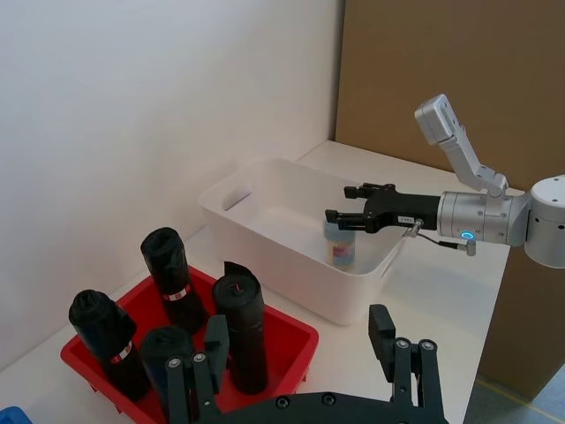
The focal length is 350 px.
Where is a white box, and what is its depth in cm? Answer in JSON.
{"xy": [263, 212], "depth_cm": 68.6}
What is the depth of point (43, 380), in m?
0.43
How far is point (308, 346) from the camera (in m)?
0.38
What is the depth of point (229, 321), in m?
0.33
